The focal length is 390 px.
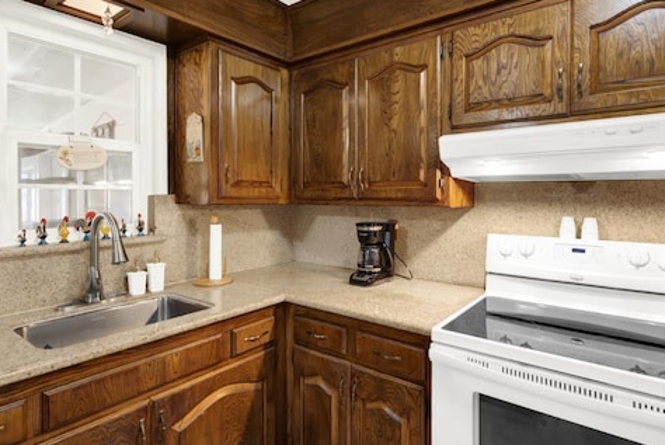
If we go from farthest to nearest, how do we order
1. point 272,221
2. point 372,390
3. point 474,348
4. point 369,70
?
point 272,221 → point 369,70 → point 372,390 → point 474,348

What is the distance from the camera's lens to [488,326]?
1.36 m

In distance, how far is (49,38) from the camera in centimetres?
175

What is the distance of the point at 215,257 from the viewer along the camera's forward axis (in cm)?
209

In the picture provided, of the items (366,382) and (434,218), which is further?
(434,218)

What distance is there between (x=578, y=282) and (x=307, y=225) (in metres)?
1.65

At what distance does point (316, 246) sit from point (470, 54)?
152 centimetres

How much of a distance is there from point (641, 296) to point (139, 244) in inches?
85.8

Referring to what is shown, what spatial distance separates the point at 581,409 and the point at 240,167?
174cm

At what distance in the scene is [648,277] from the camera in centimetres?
132

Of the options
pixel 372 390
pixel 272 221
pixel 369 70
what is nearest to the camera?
pixel 372 390

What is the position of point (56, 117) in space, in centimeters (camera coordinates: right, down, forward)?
(-118, -46, 180)

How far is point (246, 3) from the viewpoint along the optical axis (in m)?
2.00

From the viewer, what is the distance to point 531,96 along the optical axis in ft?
4.60

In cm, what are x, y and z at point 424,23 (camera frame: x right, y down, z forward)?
(41, -89, 166)

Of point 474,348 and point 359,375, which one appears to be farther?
point 359,375

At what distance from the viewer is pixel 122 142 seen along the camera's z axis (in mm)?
1994

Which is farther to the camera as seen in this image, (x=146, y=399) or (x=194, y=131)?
(x=194, y=131)

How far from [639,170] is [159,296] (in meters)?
2.02

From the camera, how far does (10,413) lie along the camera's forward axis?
1168 millimetres

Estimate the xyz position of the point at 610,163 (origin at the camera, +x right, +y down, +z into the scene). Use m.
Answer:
(0.93, -0.20, 1.20)

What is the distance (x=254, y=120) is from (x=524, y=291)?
5.17ft

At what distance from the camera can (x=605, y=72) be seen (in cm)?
124
